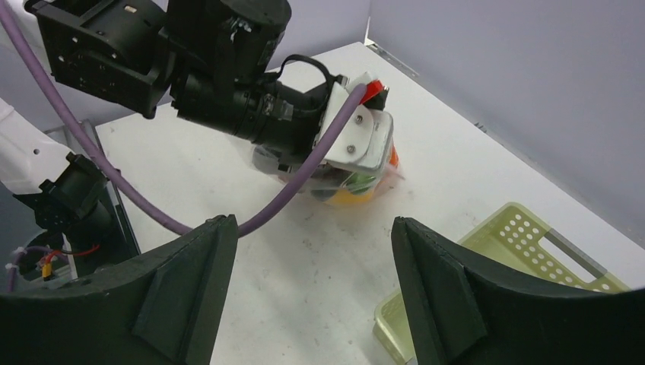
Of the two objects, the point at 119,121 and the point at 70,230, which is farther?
the point at 119,121

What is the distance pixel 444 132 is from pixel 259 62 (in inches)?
22.92

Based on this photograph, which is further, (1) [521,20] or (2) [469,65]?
(2) [469,65]

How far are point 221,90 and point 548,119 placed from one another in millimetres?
659

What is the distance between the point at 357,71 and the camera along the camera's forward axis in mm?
851

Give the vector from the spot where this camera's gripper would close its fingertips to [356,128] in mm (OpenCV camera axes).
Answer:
(27, -53, 67)

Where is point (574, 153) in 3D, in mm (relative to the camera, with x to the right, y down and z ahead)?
(488, -55, 626)

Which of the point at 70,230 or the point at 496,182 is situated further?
the point at 496,182

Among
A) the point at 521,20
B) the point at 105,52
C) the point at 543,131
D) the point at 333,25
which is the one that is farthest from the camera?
the point at 333,25

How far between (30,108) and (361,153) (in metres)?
0.718

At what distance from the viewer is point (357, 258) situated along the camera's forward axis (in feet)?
1.697

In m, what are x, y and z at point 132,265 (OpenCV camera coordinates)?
(-0.049, 0.022, 0.085)

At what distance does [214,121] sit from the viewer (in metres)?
0.261

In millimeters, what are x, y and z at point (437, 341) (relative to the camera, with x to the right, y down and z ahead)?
(34, 46, 95)

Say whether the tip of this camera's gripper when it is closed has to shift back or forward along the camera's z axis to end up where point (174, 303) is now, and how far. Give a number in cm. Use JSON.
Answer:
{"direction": "back", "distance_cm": 6.3}

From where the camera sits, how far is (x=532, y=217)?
47.5cm

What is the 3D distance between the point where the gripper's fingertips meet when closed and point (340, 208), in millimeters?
430

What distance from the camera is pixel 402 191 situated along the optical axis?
0.608m

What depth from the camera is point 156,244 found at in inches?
20.35

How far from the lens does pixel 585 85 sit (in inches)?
22.21

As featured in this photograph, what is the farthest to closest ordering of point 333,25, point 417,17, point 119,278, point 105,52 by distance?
point 333,25 → point 417,17 → point 105,52 → point 119,278

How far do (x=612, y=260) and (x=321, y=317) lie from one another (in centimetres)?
49.0

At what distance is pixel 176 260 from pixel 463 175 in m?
0.637

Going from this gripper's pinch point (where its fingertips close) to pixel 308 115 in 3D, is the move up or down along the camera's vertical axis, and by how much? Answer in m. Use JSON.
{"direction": "up", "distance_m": 0.073}

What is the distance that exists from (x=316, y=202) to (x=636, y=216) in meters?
0.570

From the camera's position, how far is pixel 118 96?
235 millimetres

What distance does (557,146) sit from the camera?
0.648 meters
